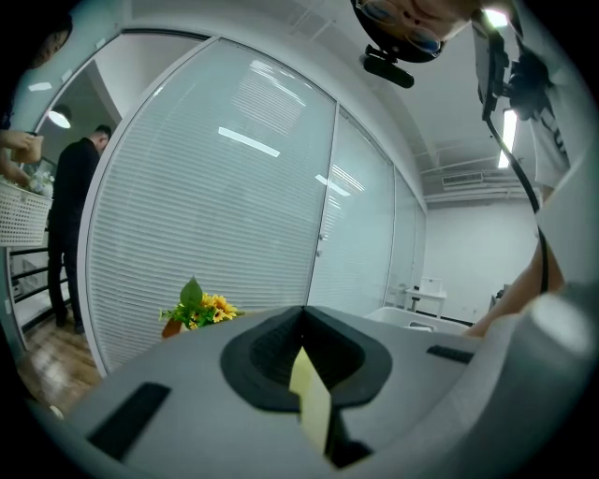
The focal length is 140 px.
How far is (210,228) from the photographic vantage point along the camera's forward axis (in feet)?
1.619

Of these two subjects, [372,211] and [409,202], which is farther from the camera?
[409,202]

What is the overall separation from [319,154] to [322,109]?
41.5 cm

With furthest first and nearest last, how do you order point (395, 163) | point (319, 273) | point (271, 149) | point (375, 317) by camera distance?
point (395, 163)
point (319, 273)
point (271, 149)
point (375, 317)

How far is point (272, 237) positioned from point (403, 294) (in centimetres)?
196.1

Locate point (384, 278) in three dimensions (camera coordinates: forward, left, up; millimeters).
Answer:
(1217, -808, -386)

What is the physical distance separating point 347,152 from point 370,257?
831 millimetres

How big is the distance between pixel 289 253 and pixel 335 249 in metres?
0.312

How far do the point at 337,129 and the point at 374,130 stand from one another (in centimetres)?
68.3

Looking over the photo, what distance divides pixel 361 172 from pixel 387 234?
2.108 feet

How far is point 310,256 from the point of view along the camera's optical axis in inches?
29.46

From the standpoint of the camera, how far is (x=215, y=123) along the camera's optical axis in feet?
1.530

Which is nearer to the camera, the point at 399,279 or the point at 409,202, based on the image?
the point at 399,279

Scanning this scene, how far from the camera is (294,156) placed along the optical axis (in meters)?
0.685

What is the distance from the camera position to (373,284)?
43.86 inches

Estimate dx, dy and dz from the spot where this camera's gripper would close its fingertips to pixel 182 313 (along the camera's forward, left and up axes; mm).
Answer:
(173, 317, -147)

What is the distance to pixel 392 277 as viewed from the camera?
4.366 ft

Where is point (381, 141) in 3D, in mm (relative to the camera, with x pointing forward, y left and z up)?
(1214, -867, 1035)

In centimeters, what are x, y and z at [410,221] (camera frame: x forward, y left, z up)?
(163.9, -150.4, 23.4)

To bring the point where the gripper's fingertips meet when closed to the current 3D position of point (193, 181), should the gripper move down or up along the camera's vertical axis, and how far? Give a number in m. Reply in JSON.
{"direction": "up", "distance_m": 0.271}

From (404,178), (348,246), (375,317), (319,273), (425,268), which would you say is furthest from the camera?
(425,268)

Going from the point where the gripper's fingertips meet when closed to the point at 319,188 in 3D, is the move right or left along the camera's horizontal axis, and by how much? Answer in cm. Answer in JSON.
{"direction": "right", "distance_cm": 10.3}

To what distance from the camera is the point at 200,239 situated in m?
0.475

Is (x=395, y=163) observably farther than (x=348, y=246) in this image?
Yes

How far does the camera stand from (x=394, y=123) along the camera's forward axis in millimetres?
1533

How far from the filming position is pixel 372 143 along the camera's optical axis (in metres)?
1.151

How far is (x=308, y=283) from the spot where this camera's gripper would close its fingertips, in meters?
0.667
